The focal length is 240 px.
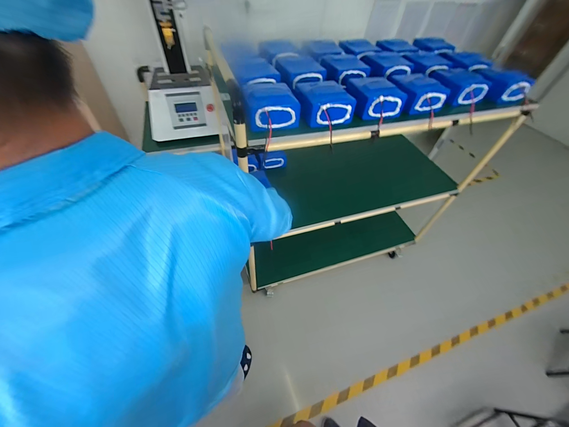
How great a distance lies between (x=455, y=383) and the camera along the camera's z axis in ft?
4.590

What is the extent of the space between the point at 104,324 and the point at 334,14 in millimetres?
1861

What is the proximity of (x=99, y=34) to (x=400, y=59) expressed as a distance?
1689 millimetres

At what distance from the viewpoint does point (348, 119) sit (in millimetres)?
723

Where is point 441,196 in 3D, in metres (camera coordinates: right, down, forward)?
(0.845, -0.094, 1.297)

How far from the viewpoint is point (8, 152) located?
162 mm

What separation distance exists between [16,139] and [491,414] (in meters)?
1.767

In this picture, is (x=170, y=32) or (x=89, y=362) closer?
(x=89, y=362)

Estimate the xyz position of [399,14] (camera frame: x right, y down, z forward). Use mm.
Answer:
(788, -1363, 1645)

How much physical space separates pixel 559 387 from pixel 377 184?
1.341 metres

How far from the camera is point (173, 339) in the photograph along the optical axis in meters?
0.286

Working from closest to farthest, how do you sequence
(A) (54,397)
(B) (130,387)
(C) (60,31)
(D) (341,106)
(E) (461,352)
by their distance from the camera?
(C) (60,31) → (A) (54,397) → (B) (130,387) → (D) (341,106) → (E) (461,352)

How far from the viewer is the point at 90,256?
0.196m

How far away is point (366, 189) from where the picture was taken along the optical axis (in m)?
1.571

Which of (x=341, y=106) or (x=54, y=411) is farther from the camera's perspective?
(x=341, y=106)

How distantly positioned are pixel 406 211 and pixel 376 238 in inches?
12.23

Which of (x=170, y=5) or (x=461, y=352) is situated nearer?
(x=170, y=5)

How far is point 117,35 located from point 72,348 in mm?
1907

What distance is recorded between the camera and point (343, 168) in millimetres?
1545

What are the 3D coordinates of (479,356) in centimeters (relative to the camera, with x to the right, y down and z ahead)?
(110.0, 80.5, 135.3)

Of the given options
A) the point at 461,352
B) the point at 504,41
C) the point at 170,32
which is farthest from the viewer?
the point at 504,41

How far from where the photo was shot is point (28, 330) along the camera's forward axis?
17.3cm

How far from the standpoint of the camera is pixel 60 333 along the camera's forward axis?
0.608 feet
